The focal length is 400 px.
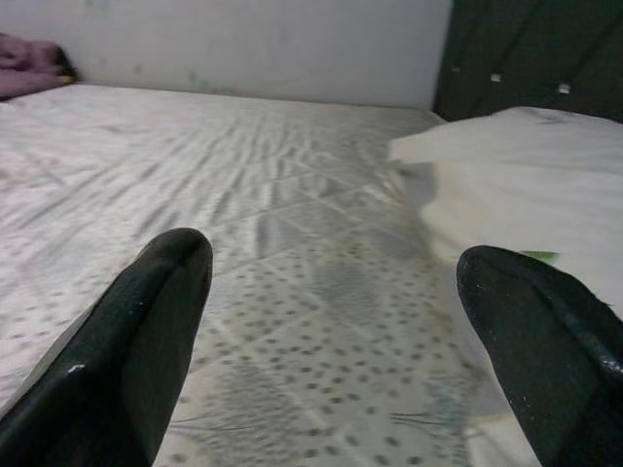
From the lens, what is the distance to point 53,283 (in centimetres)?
37.9

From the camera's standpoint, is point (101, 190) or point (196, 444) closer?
point (196, 444)

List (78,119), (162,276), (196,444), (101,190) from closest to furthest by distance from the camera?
(162,276)
(196,444)
(101,190)
(78,119)

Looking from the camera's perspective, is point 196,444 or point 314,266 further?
point 314,266

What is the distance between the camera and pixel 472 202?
0.371 m

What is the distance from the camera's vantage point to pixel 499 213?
33.2 cm

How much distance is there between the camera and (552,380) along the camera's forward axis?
68 millimetres

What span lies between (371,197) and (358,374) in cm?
38.7

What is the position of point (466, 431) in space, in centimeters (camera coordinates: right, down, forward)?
(10.6, 13.8, 27.5)

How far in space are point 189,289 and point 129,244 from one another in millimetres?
411

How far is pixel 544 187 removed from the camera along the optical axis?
32.6 cm

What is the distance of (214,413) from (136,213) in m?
0.339

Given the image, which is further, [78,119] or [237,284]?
[78,119]

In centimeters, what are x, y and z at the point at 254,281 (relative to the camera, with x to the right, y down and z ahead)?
(-6.2, 4.9, 40.9)

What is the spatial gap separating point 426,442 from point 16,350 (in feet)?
1.022

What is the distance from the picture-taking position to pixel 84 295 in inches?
14.47

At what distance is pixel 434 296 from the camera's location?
42.4 centimetres

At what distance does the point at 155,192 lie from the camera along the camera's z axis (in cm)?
59.0

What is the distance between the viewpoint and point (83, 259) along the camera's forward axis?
42.0cm

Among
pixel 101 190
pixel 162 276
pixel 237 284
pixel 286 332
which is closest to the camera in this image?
pixel 162 276

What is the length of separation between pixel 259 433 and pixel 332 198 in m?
0.420

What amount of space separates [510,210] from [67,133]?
0.868 meters

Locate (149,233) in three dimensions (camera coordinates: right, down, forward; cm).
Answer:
(-19.9, 0.0, 47.8)
